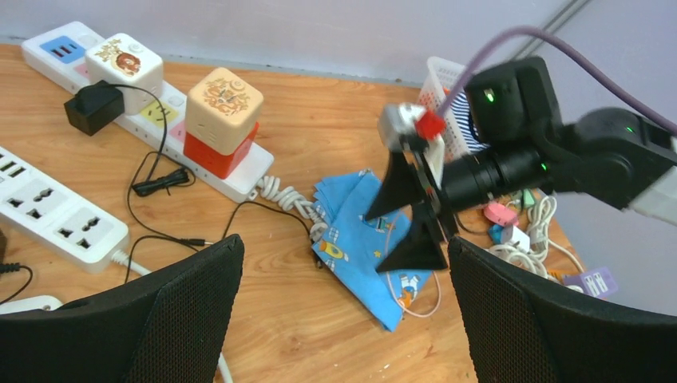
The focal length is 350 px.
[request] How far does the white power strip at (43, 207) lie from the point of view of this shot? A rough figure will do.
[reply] Close to 0.32 m.
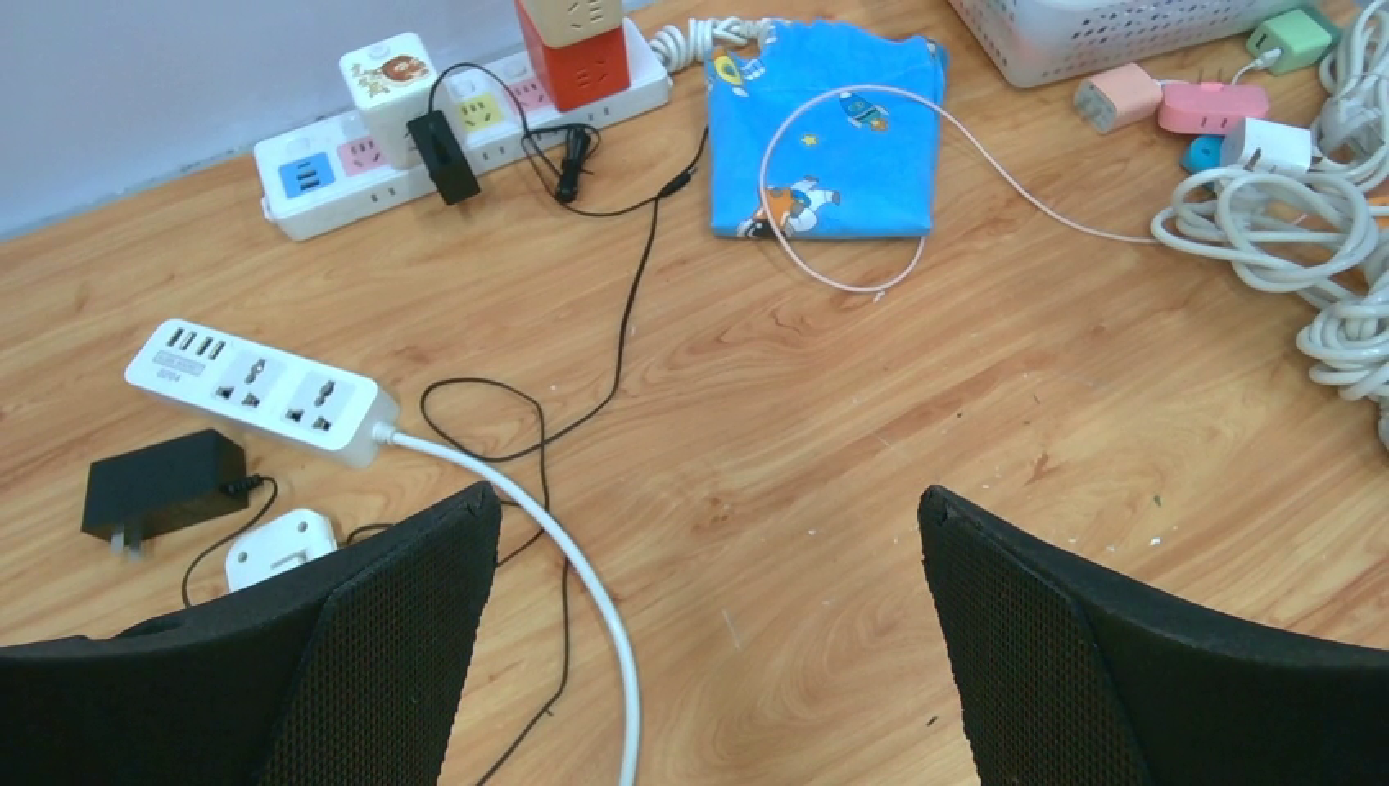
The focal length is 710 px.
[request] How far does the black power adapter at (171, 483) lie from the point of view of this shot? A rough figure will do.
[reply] Close to 0.39 m.
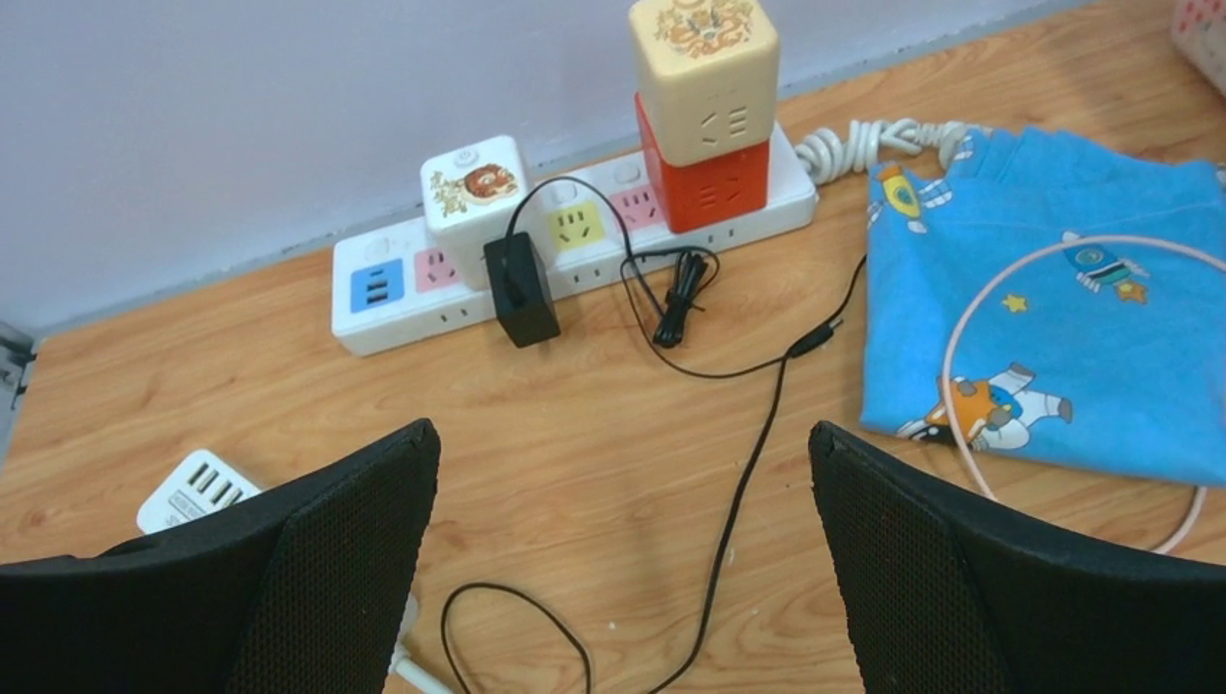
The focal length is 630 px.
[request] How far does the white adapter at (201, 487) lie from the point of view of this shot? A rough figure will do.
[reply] Close to 0.33 m.
